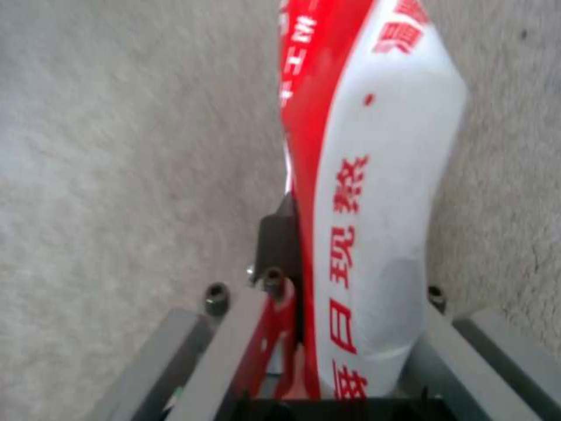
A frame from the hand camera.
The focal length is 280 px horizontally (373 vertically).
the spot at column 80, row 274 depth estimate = 6 inches
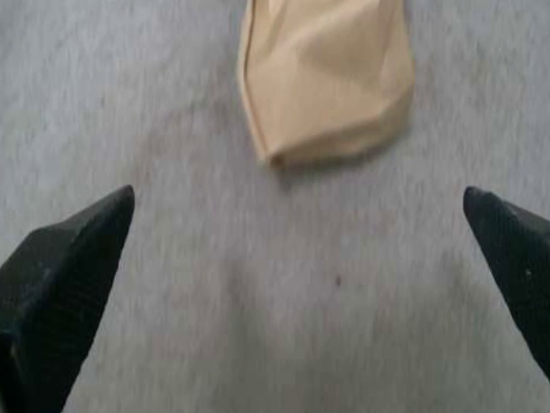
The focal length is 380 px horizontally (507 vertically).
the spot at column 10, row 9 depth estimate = 8 inches
